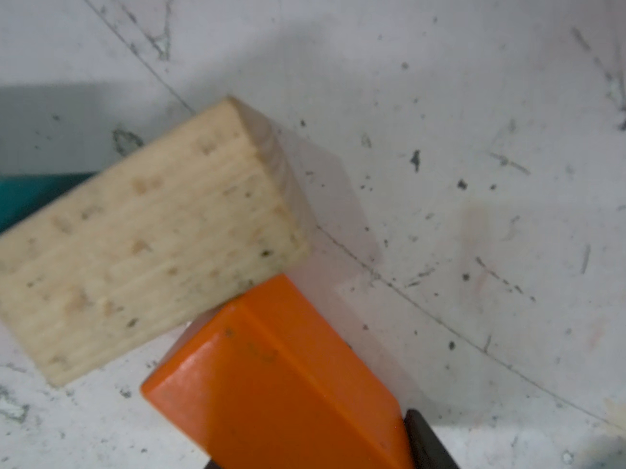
Q1. Work out how far the orange block at pixel (267, 390) is from the camera's viewpoint. Use centimetres.
A1. 6.5

Q2. Which way should I jog the tool to line it up with the orange block at pixel (267, 390), left or right?
A2. left

Q3. Based on the wrist camera, what up or down move of the end effector aligns it with the orange block at pixel (267, 390) in centimetres?
A3. 3.5 up

